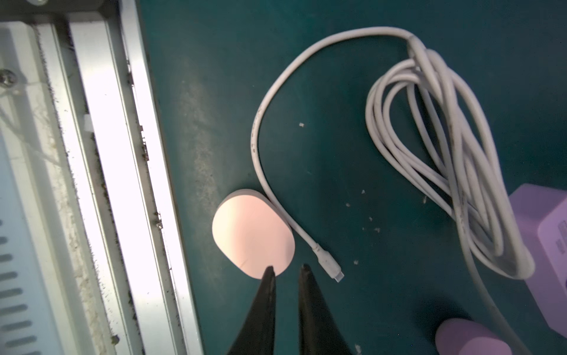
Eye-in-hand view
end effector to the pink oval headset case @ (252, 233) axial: 3.5 centimetres
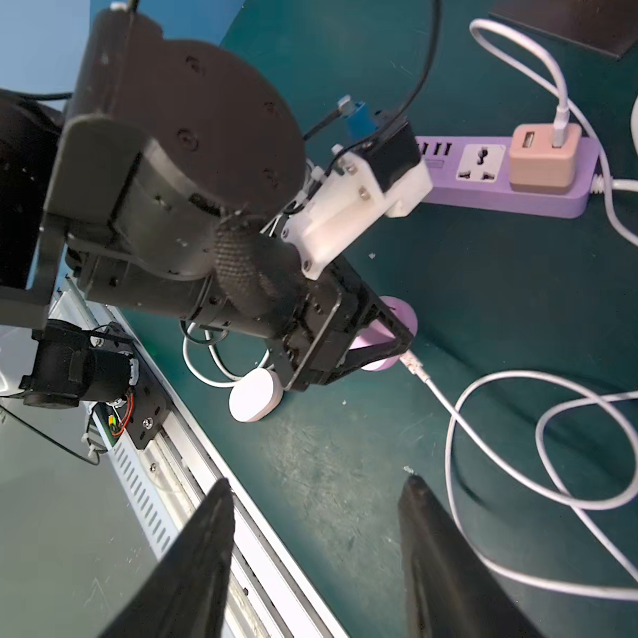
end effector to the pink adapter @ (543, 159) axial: 21.3 centimetres
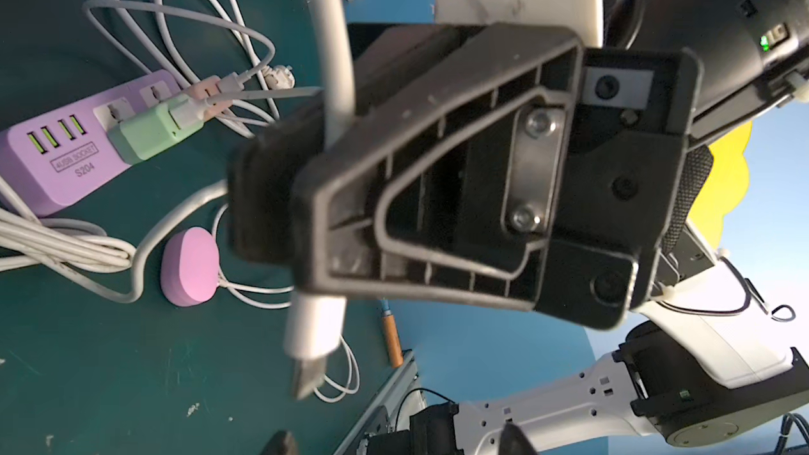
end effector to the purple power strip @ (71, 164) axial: 17.2 centimetres
